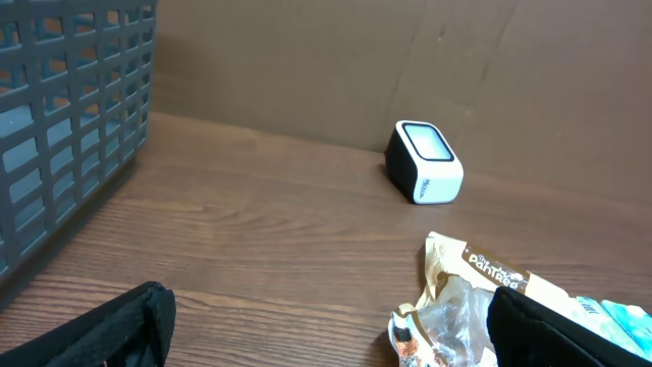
axial distance tip to the grey basket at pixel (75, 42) ... 0.170 meters
sideways offset of the grey basket from fingertips ... left by 0.170 meters
Hand cam up/down from the gripper's centerline for the grey basket ... up
